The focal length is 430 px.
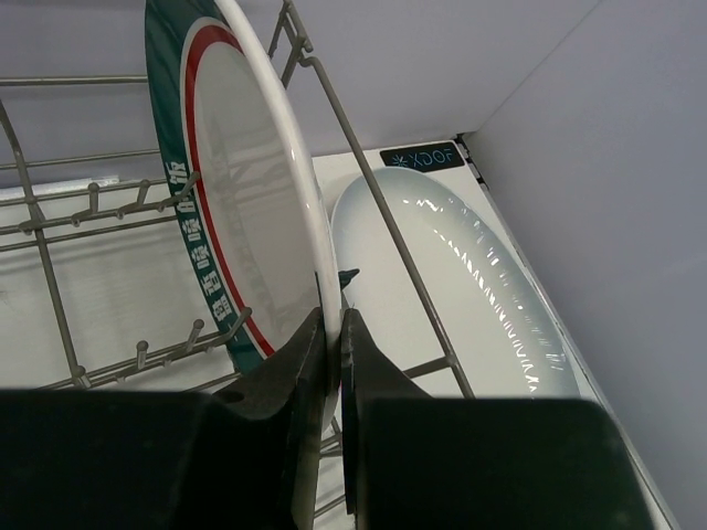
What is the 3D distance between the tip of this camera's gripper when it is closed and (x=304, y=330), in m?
0.03

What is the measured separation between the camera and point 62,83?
0.24m

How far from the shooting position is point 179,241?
12.79 inches

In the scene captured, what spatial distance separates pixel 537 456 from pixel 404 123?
1.482 ft

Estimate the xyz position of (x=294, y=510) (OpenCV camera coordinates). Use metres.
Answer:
(-0.012, 0.048, 0.086)

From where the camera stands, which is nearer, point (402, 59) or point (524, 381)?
point (402, 59)

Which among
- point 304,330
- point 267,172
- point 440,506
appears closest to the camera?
point 440,506

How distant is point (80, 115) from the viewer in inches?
10.58

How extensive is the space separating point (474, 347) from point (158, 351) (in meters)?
0.27

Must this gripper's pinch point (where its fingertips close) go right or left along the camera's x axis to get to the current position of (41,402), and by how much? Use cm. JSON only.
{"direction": "left", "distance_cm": 1.8}

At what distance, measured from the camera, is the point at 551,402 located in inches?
1.36

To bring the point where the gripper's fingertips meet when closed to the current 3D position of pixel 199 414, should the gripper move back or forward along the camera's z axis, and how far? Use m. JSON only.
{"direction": "back", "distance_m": 0.110}

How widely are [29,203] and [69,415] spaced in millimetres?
295

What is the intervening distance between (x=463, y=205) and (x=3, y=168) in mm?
364

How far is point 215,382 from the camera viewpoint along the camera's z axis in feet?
0.95

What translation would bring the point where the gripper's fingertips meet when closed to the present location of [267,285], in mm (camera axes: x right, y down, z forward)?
(-36, -10, 63)

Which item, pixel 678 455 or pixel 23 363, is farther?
pixel 678 455

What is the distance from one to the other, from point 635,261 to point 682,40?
0.20 m

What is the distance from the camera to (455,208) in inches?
16.89

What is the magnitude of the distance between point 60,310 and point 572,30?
49.4cm

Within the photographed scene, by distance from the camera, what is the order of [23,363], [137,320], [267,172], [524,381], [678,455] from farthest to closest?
[678,455] → [524,381] → [137,320] → [23,363] → [267,172]

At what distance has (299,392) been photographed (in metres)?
0.09

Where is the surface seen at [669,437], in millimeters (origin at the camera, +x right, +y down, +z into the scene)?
(326, 172, 442)

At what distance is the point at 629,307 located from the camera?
0.44m

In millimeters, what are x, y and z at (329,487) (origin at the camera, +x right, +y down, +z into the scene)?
(-17, 154, 307)

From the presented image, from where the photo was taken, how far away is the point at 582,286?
476mm

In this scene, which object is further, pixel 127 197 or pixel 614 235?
pixel 614 235
